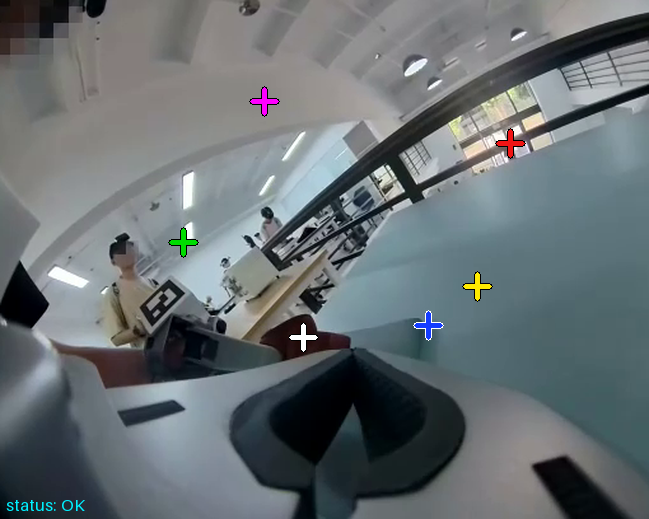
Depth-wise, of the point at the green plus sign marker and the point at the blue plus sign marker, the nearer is the point at the blue plus sign marker.
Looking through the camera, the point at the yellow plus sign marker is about 18.4 cm away.
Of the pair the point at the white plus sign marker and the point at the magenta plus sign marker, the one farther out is the point at the magenta plus sign marker.
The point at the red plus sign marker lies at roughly 38.8 cm from the camera.
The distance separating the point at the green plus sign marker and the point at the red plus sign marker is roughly 652.1 cm.
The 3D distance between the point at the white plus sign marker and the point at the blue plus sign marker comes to 14.2 cm.
